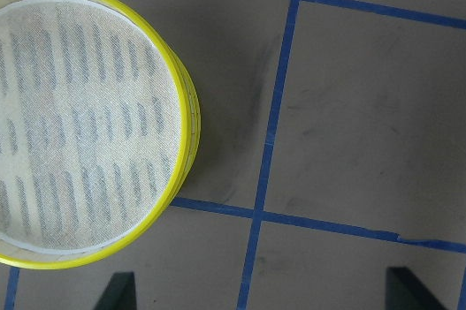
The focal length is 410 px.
What planar nudge makes the fingers point straight at the yellow-rimmed steamer layers at 57,128, in millimetres?
154 left, then 40 up
What's the along-axis gap between the gripper tips and the yellow-rimmed steamer layers at 57,128, in millimetres?
188
